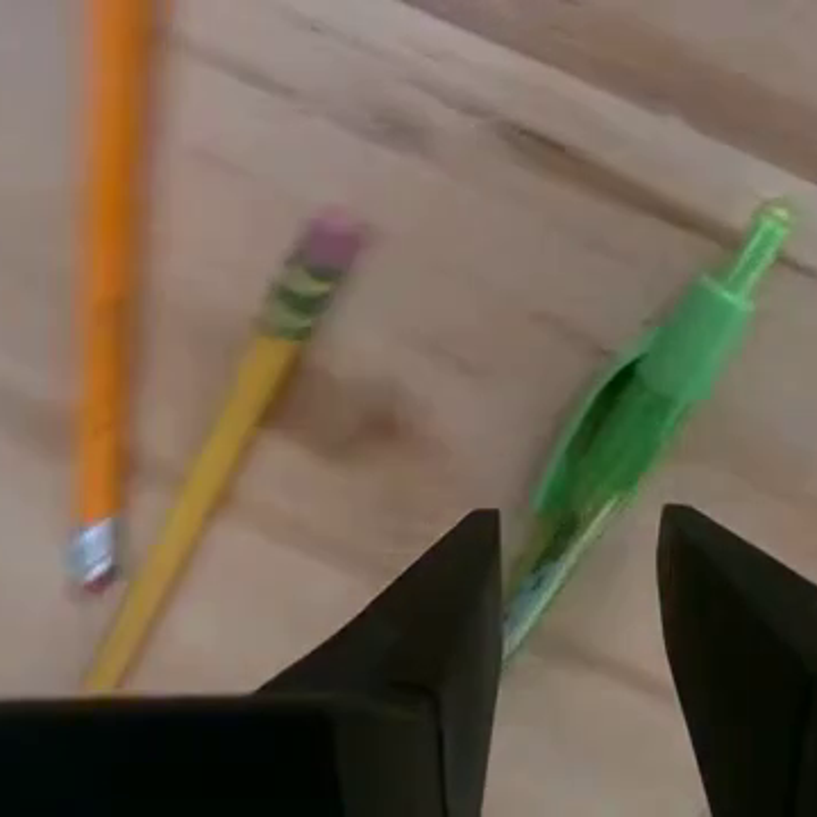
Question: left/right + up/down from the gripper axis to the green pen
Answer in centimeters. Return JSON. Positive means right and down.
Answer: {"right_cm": 1.0, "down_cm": -1.6}

